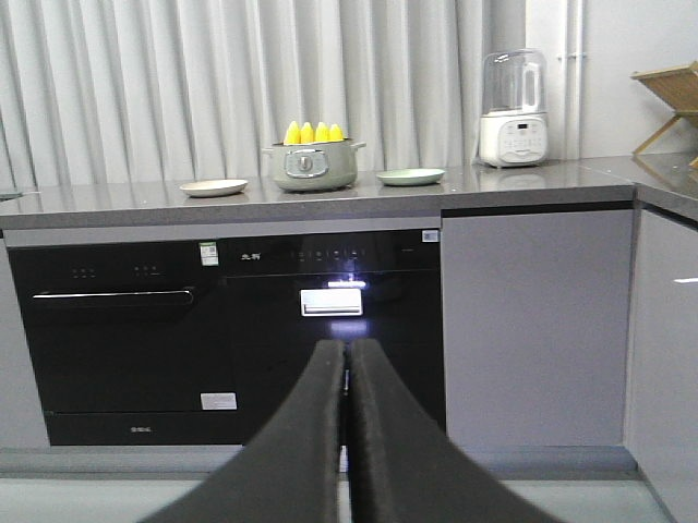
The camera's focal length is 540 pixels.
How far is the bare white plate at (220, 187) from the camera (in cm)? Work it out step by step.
Real size ≈ 18.4 cm
Edges: (181, 189), (244, 187)
Size in pixels = √((244 - 181)² + (189 - 187)²) = 63 px
Distance = focal length · real size / size in pixels = 540 · 18.4 / 63 = 157.7 cm
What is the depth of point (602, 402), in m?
1.447
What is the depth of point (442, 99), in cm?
187.6
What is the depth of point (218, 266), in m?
1.442
